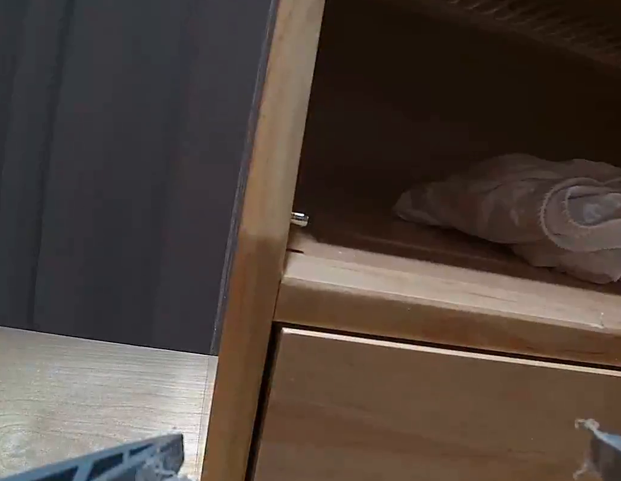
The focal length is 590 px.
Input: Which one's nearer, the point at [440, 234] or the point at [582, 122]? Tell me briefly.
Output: The point at [440, 234] is nearer the lens.
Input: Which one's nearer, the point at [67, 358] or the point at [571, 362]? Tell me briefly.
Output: The point at [571, 362] is nearer the lens.
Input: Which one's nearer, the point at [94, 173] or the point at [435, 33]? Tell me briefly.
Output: The point at [435, 33] is nearer the lens.
